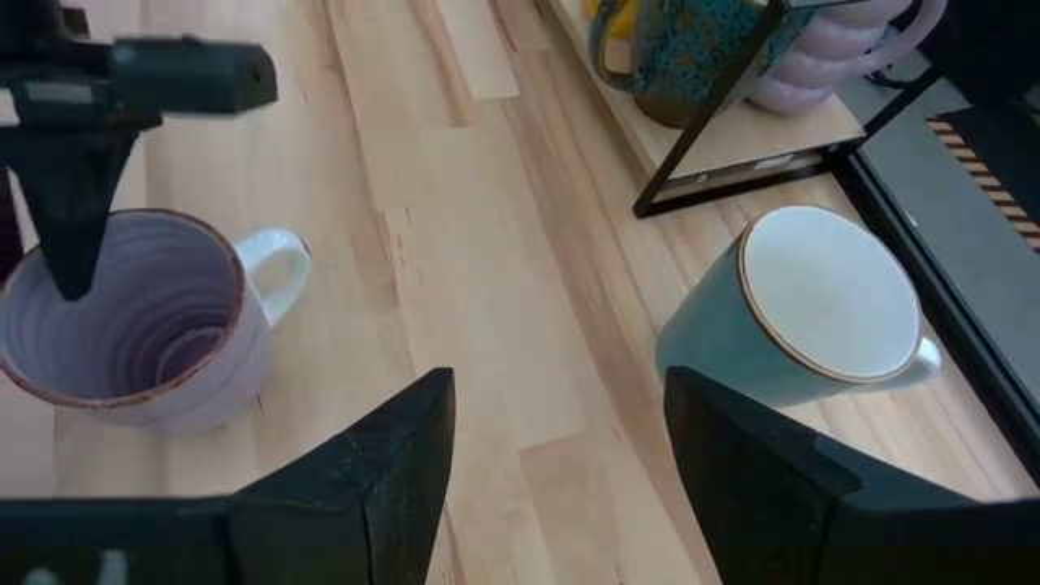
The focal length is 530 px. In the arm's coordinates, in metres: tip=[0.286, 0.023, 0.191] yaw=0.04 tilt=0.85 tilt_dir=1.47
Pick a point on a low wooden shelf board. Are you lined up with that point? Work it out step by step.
Low wooden shelf board: pixel (749, 138)
Going straight down, the gripper lands at: (476, 500)
Error right in the image ~ 0.191 m
Error up in the image ~ 0.251 m
Image right, in the arm's axes = (cos(yaw), sin(yaw)) = (cos(0.04), sin(0.04)) = (0.999, 0.040)
Image up, in the arm's axes = (-sin(yaw), cos(yaw)) = (-0.040, 0.999)
Move = error right * image right + error up * image up = 0.191 * (0.999, 0.040) + 0.251 * (-0.040, 0.999) = (0.181, 0.258) m
Goal = tip + move = (0.286, 0.023) + (0.181, 0.258) = (0.467, 0.281) m
Distance to move = sqrt(0.181**2 + 0.258**2) = 0.315 m
Lined up (within 0.02 m)? 0.315 >= 0.02, so no
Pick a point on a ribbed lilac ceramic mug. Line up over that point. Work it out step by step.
Ribbed lilac ceramic mug: pixel (147, 355)
Going straight down, the gripper lands at: (476, 500)
Error right in the image ~ -0.181 m
Error up in the image ~ 0.065 m
Image right, in the arm's axes = (cos(yaw), sin(yaw)) = (cos(0.04), sin(0.04)) = (0.999, 0.040)
Image up, in the arm's axes = (-sin(yaw), cos(yaw)) = (-0.040, 0.999)
Move = error right * image right + error up * image up = -0.181 * (0.999, 0.040) + 0.065 * (-0.040, 0.999) = (-0.183, 0.058) m
Goal = tip + move = (0.286, 0.023) + (-0.183, 0.058) = (0.103, 0.081) m
Distance to move = sqrt((-0.183)**2 + 0.058**2) = 0.192 m
Lined up already (within 0.02 m)? 0.192 >= 0.02, so no
